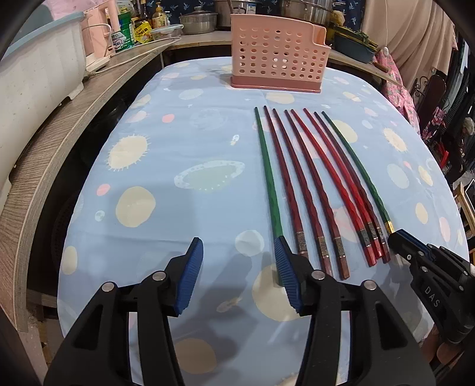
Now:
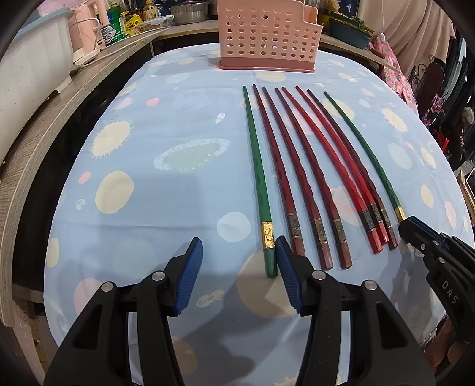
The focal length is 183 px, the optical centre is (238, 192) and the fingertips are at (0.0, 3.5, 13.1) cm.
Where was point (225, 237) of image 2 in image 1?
[242, 252]
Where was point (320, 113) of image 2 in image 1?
[325, 137]
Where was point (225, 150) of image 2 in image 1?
[240, 172]
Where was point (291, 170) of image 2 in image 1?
[299, 193]
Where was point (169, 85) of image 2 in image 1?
[184, 101]
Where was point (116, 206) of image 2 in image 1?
[138, 221]
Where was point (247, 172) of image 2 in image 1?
[261, 195]
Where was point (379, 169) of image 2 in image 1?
[371, 187]
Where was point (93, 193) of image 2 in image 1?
[113, 206]
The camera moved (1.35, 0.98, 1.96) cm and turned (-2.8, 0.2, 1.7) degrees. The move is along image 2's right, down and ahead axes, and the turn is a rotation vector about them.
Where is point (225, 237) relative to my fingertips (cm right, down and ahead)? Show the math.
Same point in image 1: (242, 252)
Lens distortion: small
Without the rotation = (242, 252) rotated by (2.8, -0.2, -1.7) degrees = (243, 242)
Disparity in x = 243 − 225 = 18 px
Pixels from centre = 243 − 238 = 5 px
Depth = (focal length × move right − pixels from centre × move ahead) / disparity = (183 × 1.35 − 5 × 1.96) / 18 = (247.05 − 9.8) / 18 = 237.25 / 18 = 13.2 cm
Right of the camera = (x − centre x) × depth / focal length = (225 − 238) × 13.2 / 183 = -0.9 cm
Down from the camera = (y − centre y) × depth / focal length = (237 − 192) × 13.2 / 183 = 3.2 cm
Offset = (right, down, depth) − fingertips = (-0.9, 3.2, 13.2) − (0.0, 3.5, 13.1) = (-0.9, -0.3, 0.1) cm
Between the fingers? yes
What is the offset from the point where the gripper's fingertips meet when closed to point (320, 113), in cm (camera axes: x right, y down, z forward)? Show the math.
Same point in image 1: (325, 137)
Lens distortion: too large to triangulate
Depth ≈ 19.9 cm
Right of the camera ≈ 10.4 cm
Down from the camera ≈ -9.9 cm
Offset = (right, down, depth) − fingertips = (10.4, -9.9, 19.9) − (0.0, 3.5, 13.1) = (10.4, -13.4, 6.8) cm
Between the fingers? no
